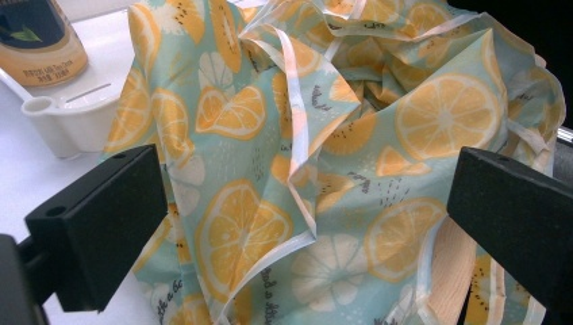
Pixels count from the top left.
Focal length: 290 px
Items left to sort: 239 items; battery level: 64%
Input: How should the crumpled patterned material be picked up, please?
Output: Gently pinch a raised fold and lift it slowly so that it doesn't snag on anything nearby.
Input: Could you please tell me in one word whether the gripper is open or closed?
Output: Open
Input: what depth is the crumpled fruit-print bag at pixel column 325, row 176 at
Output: 17.2 cm
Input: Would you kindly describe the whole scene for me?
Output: Two dark gripper jaws sit on either side of a crumpled, thin material printed with fruit slices on a blue-green background. At the upper left, part of a yellow and brown drink container is visible by a white tray. A pale surface shows on the left side.
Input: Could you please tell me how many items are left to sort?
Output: There are 239 items left to sort.
